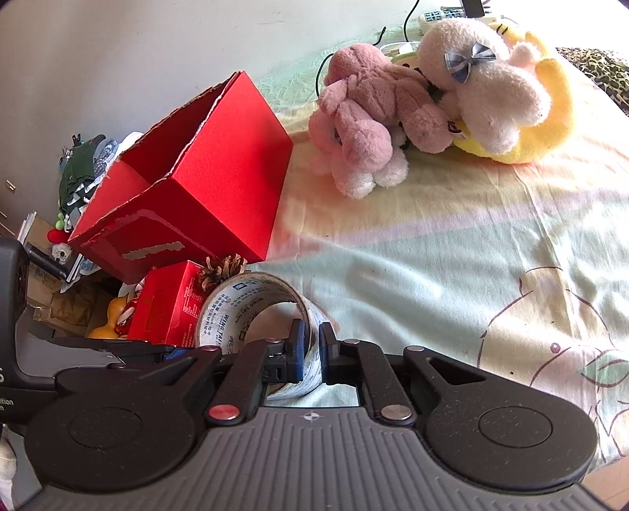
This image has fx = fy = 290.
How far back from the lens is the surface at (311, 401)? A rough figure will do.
18 centimetres
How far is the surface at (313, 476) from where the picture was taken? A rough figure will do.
4 centimetres
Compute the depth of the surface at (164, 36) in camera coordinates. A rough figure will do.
54 centimetres
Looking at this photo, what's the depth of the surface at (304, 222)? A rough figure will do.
30 centimetres
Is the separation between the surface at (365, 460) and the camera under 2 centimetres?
Nope
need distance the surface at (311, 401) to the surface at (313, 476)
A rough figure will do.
15 centimetres
